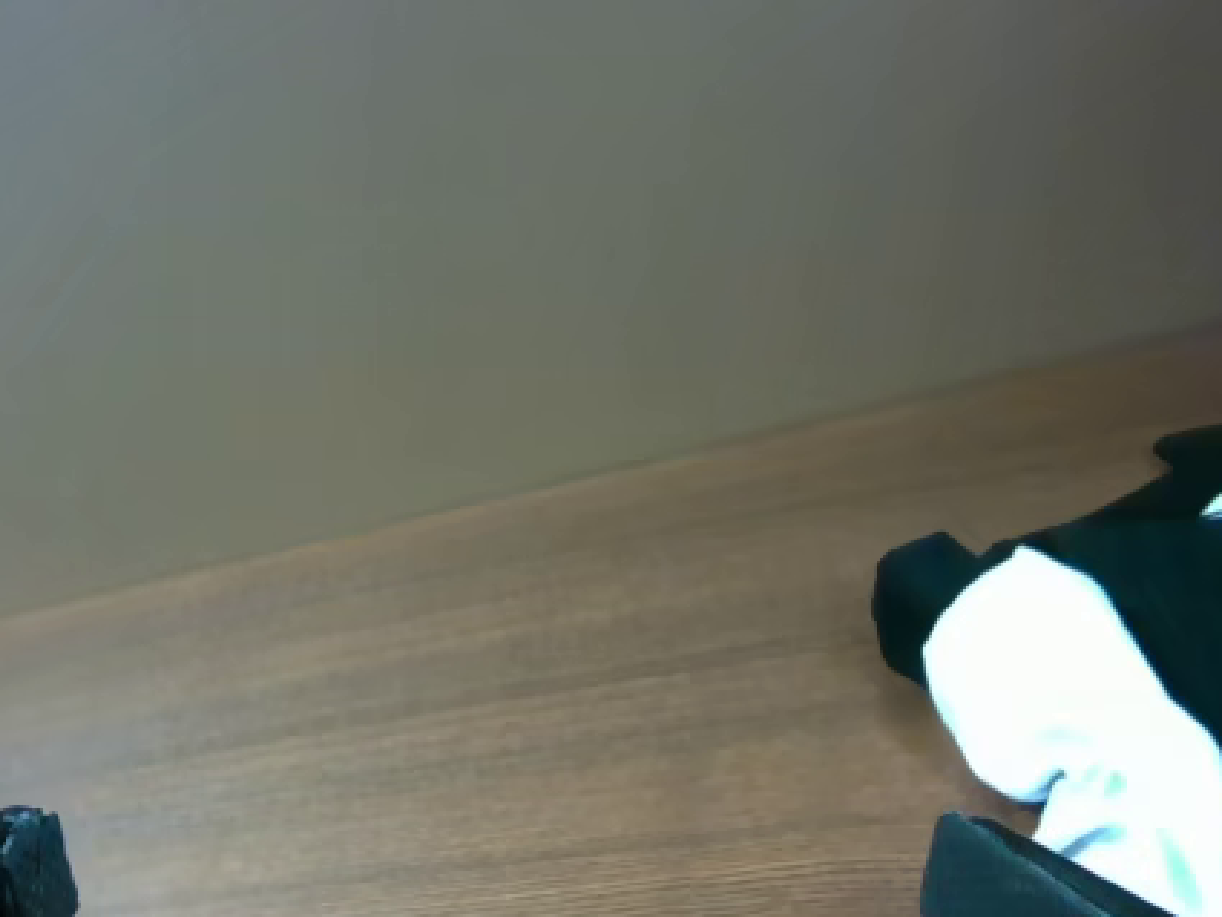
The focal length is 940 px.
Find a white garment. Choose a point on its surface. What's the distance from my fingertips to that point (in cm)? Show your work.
Where the fingertips would meet: pixel (494, 857), depth ~ 9.5 cm
White garment: pixel (1076, 737), depth ~ 27.5 cm
Ahead = object depth - fingertip depth = 27.5 - 9.5 = 18.0 cm
Right of the fingertips ~ 17.2 cm
Down from the fingertips ~ 3.1 cm
Straight-line distance = sqrt(ahead**2 + right**2 + down**2) = sqrt(18.0**2 + 17.2**2 + 3.1**2) = 25.1 cm
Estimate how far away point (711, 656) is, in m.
0.42
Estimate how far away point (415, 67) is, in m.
0.52
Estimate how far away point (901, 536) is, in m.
0.45
